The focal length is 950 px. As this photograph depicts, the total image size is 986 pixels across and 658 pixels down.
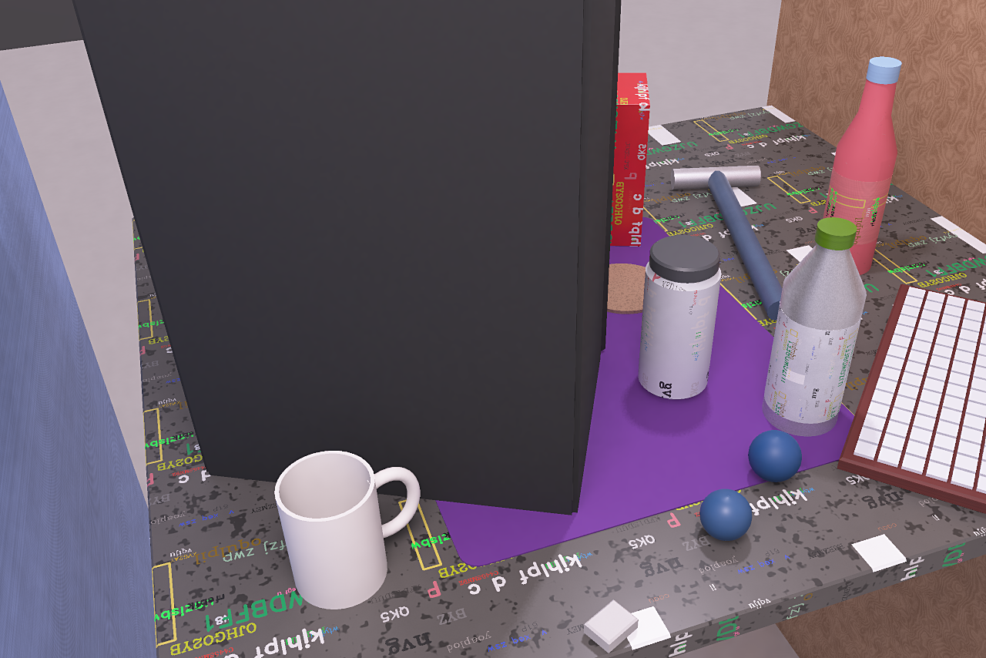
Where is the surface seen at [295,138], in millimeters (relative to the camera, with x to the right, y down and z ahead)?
(-128, -123, 613)

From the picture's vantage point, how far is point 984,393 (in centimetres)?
85.1

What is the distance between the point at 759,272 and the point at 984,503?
0.347 metres

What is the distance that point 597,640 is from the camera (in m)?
0.665

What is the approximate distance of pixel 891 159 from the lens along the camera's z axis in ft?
3.185

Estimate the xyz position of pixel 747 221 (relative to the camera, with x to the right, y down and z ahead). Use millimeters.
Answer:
(297, -125, 1106)

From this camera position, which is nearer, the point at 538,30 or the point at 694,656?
the point at 538,30

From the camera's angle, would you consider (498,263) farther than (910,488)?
No

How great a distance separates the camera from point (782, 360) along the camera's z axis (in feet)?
2.653

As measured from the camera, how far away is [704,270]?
0.798 meters

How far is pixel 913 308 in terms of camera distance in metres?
0.962

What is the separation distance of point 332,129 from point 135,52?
132 millimetres

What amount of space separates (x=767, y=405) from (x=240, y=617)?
0.480m

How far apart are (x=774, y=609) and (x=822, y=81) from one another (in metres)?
0.860

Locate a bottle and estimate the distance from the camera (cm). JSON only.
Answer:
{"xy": [866, 162], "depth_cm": 96.8}

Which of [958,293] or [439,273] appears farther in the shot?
[958,293]

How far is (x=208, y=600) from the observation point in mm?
711

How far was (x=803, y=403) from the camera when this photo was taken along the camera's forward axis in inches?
32.08
